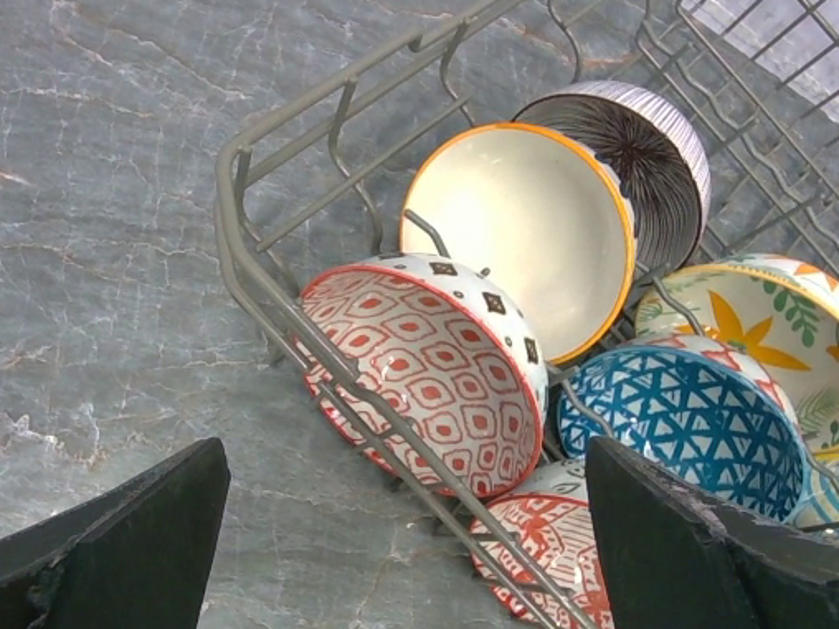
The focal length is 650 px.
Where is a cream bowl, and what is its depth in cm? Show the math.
Location: (522, 205)
Endpoints: (455, 137), (621, 307)
Span in pixels = √((621 - 455)² + (307 - 137)²) = 238 px
Physical span ≈ 10.6 cm
Depth = focal length · physical span / span in pixels = 650 · 10.6 / 238 = 28.9 cm
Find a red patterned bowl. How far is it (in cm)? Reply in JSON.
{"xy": [438, 339], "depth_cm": 27.7}
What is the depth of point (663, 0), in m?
0.482
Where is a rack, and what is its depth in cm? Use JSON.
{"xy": [805, 190], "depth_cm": 48.4}
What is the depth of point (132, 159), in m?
0.316
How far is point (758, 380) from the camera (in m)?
0.268
